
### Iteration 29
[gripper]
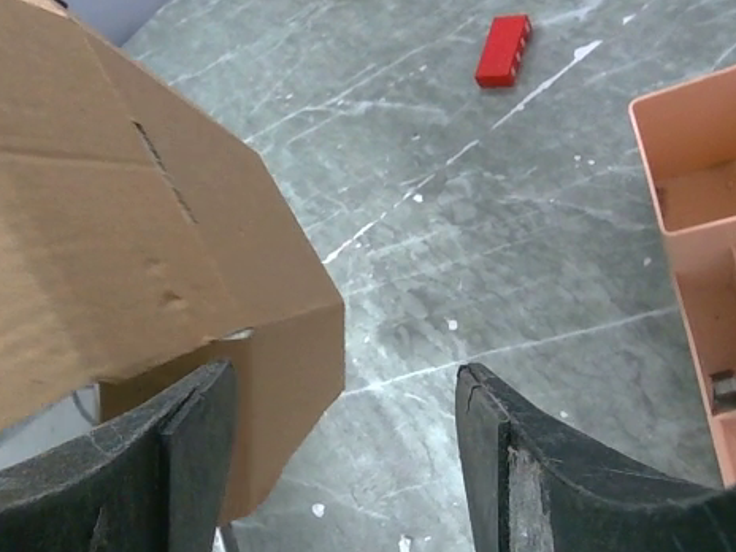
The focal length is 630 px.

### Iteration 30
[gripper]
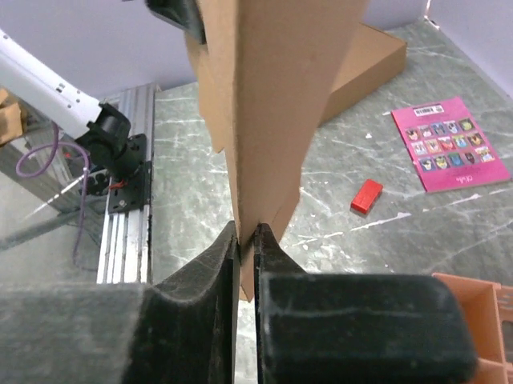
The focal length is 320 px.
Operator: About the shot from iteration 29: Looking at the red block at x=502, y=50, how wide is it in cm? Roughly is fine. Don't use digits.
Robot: three centimetres
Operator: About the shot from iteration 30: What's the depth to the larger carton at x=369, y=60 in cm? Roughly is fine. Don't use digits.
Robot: sixty-four centimetres
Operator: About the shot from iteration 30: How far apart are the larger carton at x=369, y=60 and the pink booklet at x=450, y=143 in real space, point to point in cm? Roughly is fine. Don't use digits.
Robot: twenty-three centimetres
